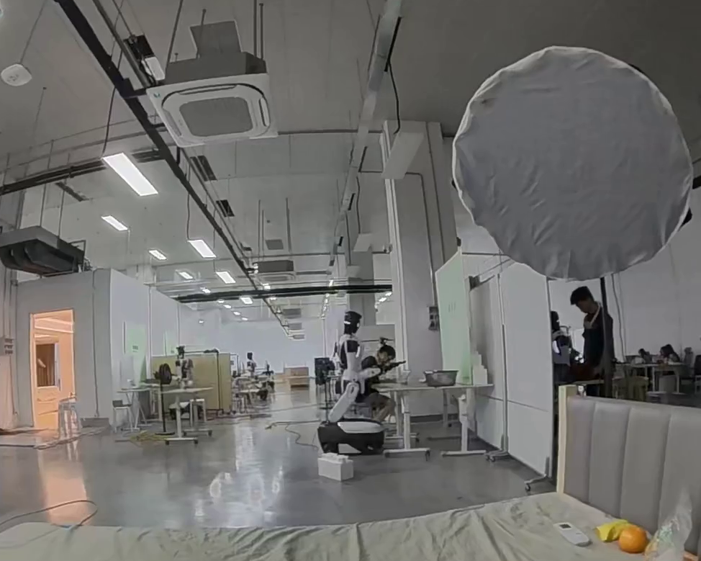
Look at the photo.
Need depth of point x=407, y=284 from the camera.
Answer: 21.4 feet
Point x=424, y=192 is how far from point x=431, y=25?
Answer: 9.3 feet
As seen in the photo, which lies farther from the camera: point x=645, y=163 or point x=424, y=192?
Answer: Point x=424, y=192
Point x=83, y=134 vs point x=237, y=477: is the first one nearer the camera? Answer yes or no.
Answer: No
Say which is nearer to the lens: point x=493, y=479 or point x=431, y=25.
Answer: Point x=493, y=479
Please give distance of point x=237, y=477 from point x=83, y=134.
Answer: 20.3 feet
